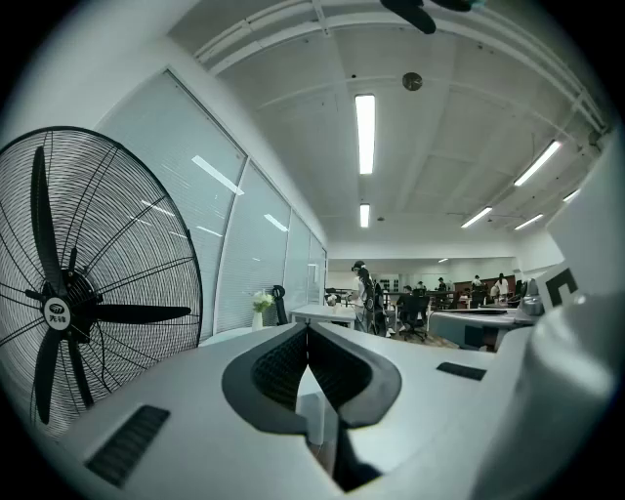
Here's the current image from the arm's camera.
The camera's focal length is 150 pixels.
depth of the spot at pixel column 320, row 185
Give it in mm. 3412 mm
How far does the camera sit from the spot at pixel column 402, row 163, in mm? 2584 mm
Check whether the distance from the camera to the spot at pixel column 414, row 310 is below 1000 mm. nope
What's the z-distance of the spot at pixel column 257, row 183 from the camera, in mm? 1478 mm
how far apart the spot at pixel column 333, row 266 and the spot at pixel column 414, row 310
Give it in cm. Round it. 331 cm
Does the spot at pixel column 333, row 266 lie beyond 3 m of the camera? yep
